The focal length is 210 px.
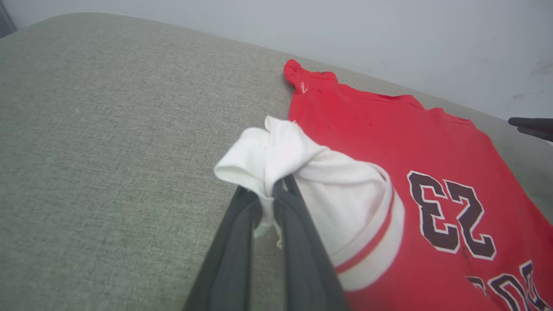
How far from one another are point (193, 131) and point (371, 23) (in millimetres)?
505

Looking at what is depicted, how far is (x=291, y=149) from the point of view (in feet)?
0.285

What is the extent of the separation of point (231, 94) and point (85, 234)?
183mm

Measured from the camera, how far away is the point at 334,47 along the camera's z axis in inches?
20.95

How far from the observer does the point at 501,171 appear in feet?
0.919

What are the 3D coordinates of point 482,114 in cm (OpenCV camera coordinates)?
(45.1, -7.6, 43.8)

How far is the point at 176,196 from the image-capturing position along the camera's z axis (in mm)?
159

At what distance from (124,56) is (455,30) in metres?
0.687

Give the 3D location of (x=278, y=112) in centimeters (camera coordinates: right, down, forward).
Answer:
(0.4, -4.3, 24.8)

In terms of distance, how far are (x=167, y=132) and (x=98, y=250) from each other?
0.103 meters

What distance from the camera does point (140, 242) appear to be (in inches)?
5.37

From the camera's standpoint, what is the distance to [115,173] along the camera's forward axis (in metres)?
0.159

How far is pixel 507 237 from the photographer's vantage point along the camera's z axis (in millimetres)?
206

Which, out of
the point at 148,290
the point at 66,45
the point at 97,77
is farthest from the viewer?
the point at 66,45

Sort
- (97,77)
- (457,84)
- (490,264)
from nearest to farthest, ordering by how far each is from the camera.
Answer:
(490,264)
(97,77)
(457,84)

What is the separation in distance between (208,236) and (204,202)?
0.083 ft

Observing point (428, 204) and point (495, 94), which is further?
point (495, 94)

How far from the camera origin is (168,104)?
0.215 m

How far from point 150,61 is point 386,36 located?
523 millimetres

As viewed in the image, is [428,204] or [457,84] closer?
[428,204]

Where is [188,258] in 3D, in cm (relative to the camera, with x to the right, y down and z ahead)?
(-5.7, 7.2, 13.8)

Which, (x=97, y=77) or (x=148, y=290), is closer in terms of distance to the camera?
(x=148, y=290)

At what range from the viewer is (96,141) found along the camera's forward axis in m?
0.172
